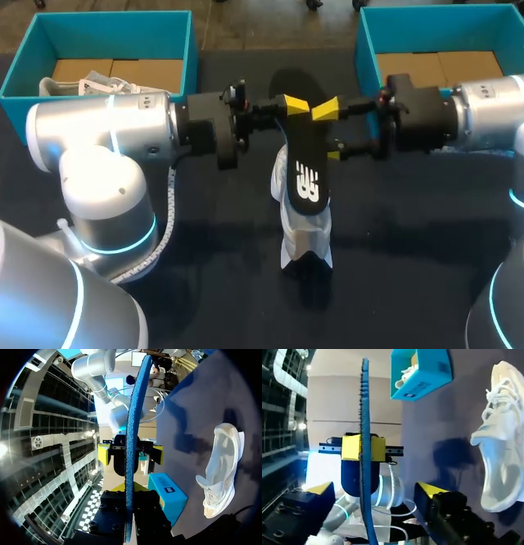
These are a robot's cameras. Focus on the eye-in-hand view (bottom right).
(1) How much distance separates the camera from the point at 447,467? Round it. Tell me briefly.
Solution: The depth of the point at 447,467 is 46 cm.
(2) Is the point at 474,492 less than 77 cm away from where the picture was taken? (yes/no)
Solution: yes
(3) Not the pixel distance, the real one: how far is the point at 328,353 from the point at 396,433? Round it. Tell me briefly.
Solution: Straight-line distance, the point at 328,353 to the point at 396,433: 170 cm.
